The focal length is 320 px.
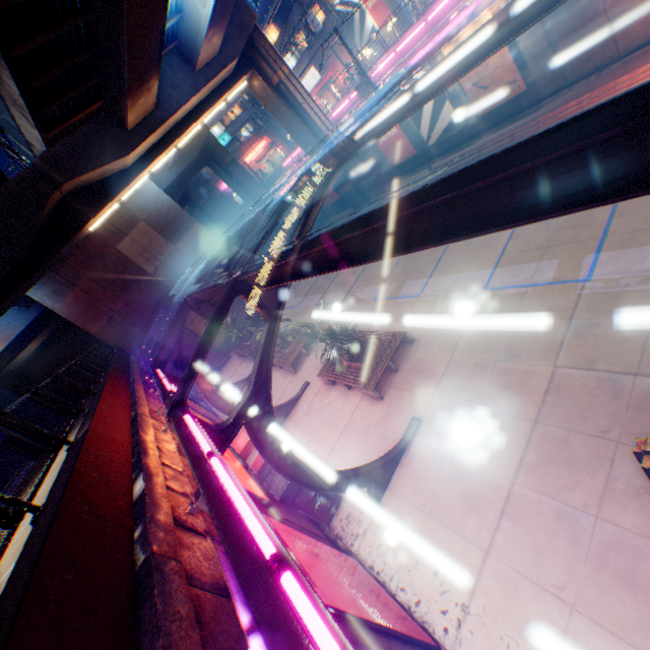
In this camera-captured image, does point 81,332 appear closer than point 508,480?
No

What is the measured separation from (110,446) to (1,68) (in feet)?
44.4

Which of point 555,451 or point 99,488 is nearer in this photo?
point 99,488

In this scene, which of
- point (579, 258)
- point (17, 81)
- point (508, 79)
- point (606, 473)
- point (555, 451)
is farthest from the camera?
point (508, 79)

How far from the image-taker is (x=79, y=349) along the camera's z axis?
4025 centimetres

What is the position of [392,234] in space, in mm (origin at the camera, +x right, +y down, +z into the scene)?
(671, -903, 3229)

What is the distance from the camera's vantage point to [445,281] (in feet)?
43.8

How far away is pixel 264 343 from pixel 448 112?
19690mm

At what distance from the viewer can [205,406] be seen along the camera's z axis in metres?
21.0

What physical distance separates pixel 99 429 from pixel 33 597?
447cm

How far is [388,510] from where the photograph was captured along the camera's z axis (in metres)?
8.75

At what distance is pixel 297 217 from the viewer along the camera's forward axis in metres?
36.1

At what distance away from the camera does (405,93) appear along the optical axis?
4820 millimetres

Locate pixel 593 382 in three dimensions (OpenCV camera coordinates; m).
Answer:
(5.96, 1.27, 7.21)

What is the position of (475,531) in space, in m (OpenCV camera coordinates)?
(3.25, 4.45, 7.00)

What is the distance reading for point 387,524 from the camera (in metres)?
8.52

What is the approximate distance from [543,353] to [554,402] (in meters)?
1.44

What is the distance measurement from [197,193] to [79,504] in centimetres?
4844

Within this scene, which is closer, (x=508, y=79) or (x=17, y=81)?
(x=17, y=81)

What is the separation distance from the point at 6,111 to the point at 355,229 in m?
19.1

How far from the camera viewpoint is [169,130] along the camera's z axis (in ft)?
62.1

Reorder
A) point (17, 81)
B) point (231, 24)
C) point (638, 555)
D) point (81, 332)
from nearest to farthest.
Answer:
point (638, 555), point (17, 81), point (231, 24), point (81, 332)

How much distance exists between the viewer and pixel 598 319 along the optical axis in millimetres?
8000
